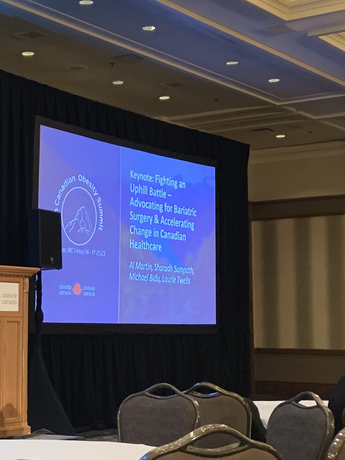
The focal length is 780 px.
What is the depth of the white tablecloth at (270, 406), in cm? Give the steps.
Endpoints: (258, 409), (327, 408)
Actual span ≈ 29.7 cm
Apparent span = √((327 − 258)² + (409 − 408)²) = 69 px
Depth = focal length × actual span / apparent span = 780 × 29.7 / 69 = 335.7 cm
